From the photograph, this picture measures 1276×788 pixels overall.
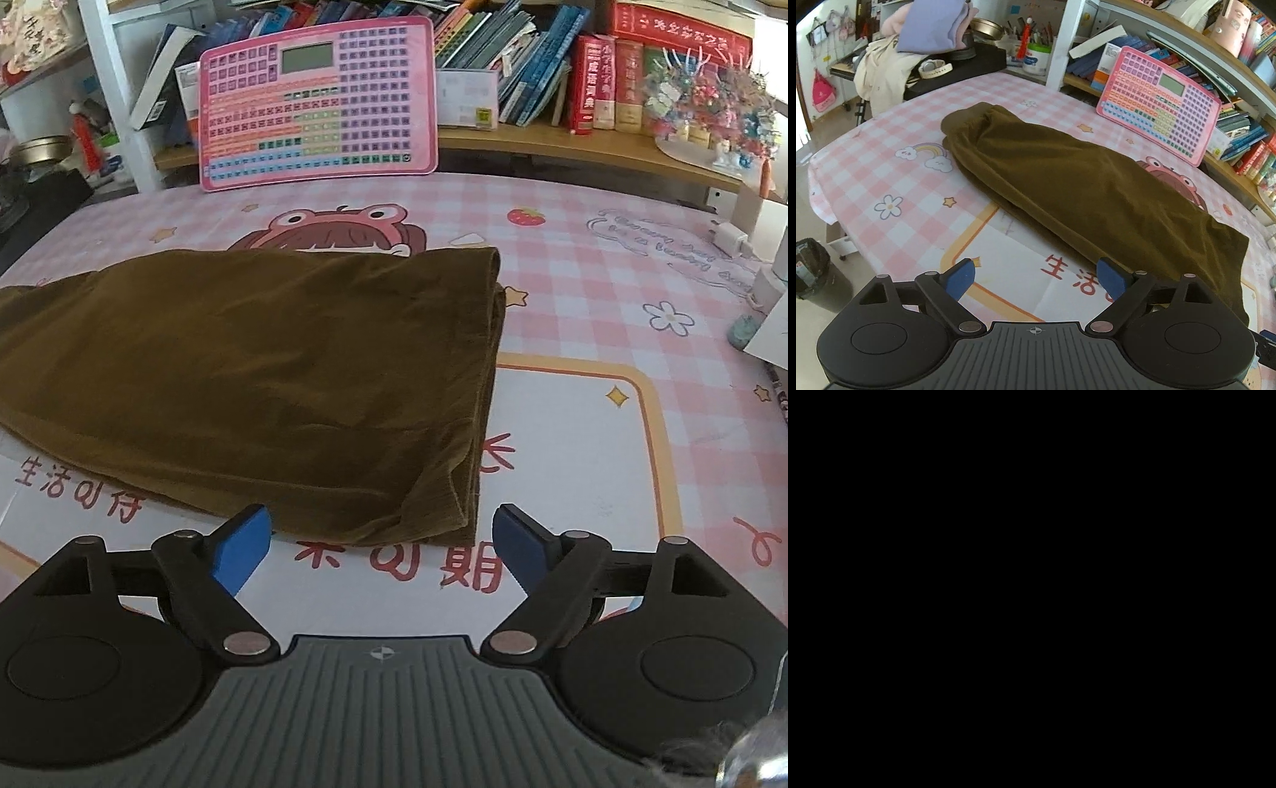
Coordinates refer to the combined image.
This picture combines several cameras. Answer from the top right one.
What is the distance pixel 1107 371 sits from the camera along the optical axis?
4.2 centimetres

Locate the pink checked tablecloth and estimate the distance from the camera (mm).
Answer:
(886,168), 259 mm

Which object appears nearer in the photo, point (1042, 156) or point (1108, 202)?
point (1108, 202)

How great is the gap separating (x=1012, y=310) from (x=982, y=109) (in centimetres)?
27.4

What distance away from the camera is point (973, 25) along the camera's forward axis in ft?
1.708

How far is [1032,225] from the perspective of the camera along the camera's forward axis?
249 mm

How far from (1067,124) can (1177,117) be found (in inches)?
11.81

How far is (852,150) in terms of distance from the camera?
26.8 cm

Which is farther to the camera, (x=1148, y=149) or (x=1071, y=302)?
(x=1148, y=149)

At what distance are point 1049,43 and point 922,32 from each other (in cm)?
44.1

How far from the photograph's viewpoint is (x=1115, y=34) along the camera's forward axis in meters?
0.408

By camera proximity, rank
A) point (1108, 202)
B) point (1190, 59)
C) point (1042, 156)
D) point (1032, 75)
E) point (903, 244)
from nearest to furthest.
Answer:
1. point (903, 244)
2. point (1108, 202)
3. point (1042, 156)
4. point (1190, 59)
5. point (1032, 75)

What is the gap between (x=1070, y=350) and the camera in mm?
50

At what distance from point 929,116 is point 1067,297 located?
1.243ft

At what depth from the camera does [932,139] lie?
0.317 metres

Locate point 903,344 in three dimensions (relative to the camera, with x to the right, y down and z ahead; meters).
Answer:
(-0.037, 0.038, 0.046)

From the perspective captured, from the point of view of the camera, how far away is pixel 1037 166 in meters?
0.283

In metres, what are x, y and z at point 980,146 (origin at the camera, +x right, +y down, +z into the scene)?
(-0.073, -0.079, 0.279)
